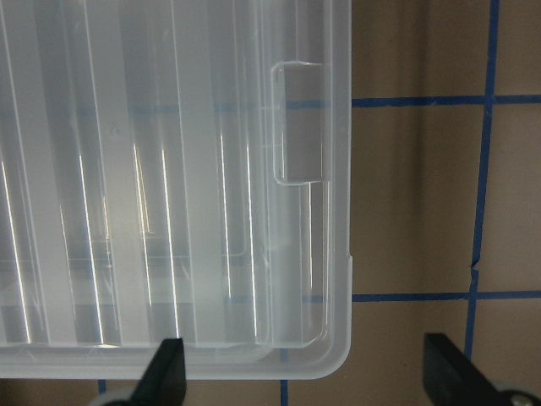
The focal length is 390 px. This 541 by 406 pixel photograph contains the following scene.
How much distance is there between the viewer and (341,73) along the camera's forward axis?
0.921 feet

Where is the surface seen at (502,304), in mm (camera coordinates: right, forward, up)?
(296, 504, -131)

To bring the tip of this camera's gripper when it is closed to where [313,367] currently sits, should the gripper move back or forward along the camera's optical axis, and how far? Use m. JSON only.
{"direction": "forward", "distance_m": 0.159}

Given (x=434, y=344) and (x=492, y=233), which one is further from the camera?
(x=492, y=233)

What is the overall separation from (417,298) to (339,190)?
27.3cm

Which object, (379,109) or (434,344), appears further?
(379,109)

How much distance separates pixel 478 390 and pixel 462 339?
1.525 feet

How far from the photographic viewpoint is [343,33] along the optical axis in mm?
277

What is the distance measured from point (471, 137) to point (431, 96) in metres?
0.07

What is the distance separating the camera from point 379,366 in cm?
52.3

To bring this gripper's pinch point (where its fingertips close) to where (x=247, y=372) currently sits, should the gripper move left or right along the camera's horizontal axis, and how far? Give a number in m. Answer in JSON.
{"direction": "left", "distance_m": 0.033}

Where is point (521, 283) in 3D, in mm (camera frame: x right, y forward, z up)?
(316, 498, -103)

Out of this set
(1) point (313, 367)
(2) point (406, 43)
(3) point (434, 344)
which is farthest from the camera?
(2) point (406, 43)

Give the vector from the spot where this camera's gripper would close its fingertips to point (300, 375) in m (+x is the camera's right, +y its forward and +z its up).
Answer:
(0.011, 0.160, -0.083)

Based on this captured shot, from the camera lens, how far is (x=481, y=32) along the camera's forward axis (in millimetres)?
439

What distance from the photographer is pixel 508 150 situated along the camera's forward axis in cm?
46.5

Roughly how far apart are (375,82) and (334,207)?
0.696 ft

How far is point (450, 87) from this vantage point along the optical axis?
0.45 m

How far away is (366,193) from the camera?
0.48 m

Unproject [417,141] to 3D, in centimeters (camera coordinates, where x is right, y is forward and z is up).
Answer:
(17.1, 46.3, 7.2)

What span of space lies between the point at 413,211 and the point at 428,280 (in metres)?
0.09

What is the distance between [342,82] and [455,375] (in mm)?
214

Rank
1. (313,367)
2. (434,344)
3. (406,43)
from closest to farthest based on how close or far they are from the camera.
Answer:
(434,344) < (313,367) < (406,43)

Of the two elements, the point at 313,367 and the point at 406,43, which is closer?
the point at 313,367

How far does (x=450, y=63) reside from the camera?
446 millimetres

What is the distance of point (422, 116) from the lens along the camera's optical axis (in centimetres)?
45.8

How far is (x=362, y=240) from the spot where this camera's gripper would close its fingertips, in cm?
34.3
